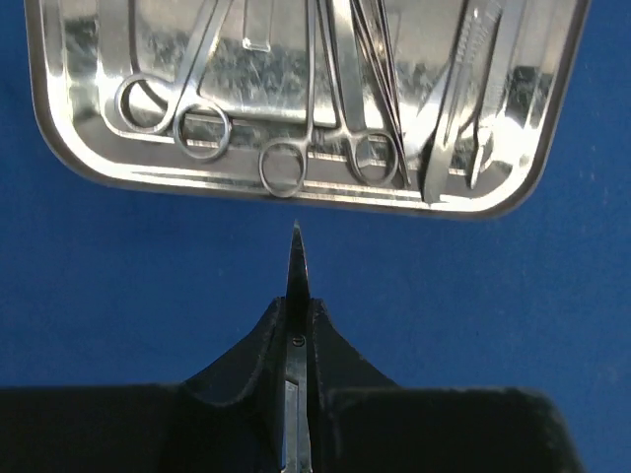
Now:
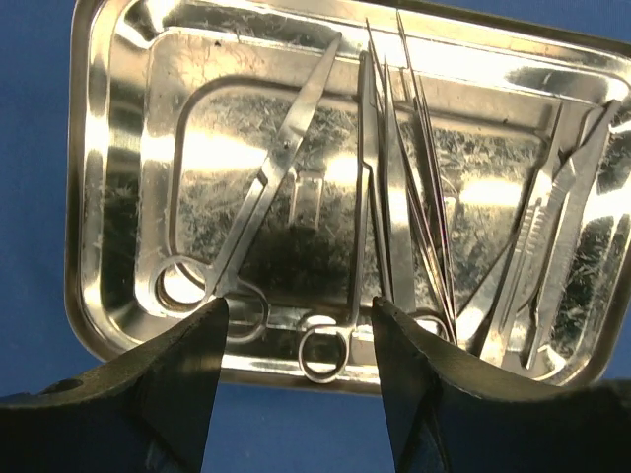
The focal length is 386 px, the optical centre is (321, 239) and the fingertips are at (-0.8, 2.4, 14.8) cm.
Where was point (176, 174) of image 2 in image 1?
out of view
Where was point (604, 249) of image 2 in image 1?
[539, 68]
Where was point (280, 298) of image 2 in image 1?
[240, 115]
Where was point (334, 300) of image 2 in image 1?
[290, 117]
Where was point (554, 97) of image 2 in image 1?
out of view
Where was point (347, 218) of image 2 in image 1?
[297, 34]
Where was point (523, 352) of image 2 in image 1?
[467, 170]
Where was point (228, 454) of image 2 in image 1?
[202, 273]
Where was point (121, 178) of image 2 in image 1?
out of view
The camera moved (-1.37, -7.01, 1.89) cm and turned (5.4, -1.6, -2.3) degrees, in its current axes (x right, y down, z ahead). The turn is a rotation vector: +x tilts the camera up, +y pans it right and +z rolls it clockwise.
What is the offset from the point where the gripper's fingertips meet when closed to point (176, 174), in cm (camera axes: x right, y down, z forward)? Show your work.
In image 1: out of view, so can't triangulate
Depth ~ 16.0 cm
Right of the camera = (x - centre x) * depth / focal length = (176 - 321) * 16.0 / 386 = -6.0 cm
Down from the camera = (y - centre y) * depth / focal length = (174 - 239) * 16.0 / 386 = -2.7 cm
Offset = (right, down, depth) - fingertips = (-6.0, -2.7, 16.0) - (-0.8, 2.4, 14.8) = (-5.2, -5.1, 1.2) cm
Between the fingers? no
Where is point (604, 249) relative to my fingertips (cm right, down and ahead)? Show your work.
In image 1: (539, 68)
Lens distortion: small
Corrected for the turn = (539, 68) rotated by (-5.4, 1.6, 2.3) degrees = (551, 116)
Disparity in y = 116 - 249 = -133 px
Pixels from centre = 116 - 239 = -123 px
Depth = (focal length * move down - pixels from centre * move ahead) / disparity = (386 * (-7.01) - (-123) * 1.89) / (-133) = (-2705.86 - (-232.47)) / (-133) = -2473.39 / (-133) = 18.6 cm
Right of the camera ~ 13.9 cm
Down from the camera ~ 0.5 cm
Offset = (right, down, depth) - fingertips = (13.9, 0.5, 18.6) - (-0.8, 2.4, 14.8) = (14.7, -1.9, 3.8) cm
Between the fingers? no
